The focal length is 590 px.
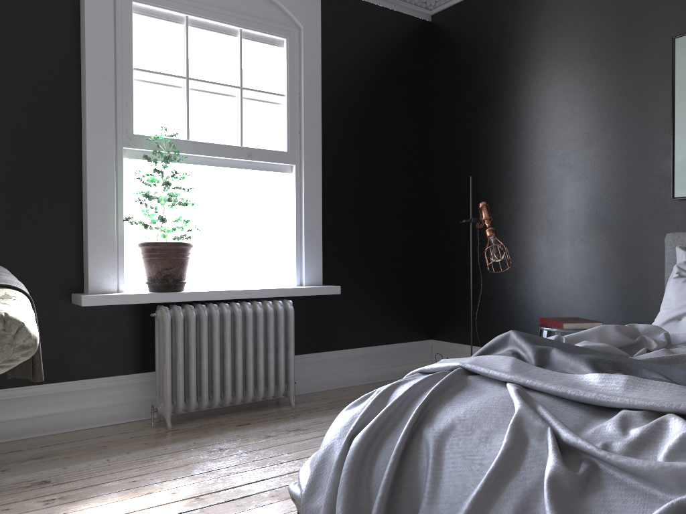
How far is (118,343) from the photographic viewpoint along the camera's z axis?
4.14m

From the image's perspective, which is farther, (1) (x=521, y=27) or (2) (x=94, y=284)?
(1) (x=521, y=27)

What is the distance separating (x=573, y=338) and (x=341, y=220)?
2806 mm

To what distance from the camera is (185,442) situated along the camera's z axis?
3.69m

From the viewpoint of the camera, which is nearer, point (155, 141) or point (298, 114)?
point (155, 141)

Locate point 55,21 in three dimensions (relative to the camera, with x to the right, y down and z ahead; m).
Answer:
(-1.88, -1.62, 3.88)

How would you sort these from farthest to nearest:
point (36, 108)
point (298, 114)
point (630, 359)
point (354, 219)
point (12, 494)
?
point (354, 219) → point (298, 114) → point (36, 108) → point (12, 494) → point (630, 359)

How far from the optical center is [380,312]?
5.51 meters

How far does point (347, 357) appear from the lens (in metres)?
5.27

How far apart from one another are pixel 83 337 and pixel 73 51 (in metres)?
1.91

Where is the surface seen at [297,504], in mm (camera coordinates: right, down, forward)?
(-193, 1006, 2535)

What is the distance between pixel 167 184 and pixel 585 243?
310 centimetres

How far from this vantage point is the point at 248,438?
377cm

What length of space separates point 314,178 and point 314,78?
0.82 m

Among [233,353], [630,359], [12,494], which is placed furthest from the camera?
[233,353]

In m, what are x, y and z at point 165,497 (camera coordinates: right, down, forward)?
(-0.84, 1.09, 2.83)

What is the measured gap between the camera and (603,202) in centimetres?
440

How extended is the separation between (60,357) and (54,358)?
0.04 m

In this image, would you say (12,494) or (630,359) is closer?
(630,359)

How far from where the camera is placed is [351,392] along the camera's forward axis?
5.03m

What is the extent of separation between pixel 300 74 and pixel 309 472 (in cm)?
346

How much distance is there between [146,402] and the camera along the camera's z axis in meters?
4.22

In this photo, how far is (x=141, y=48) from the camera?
13.5ft
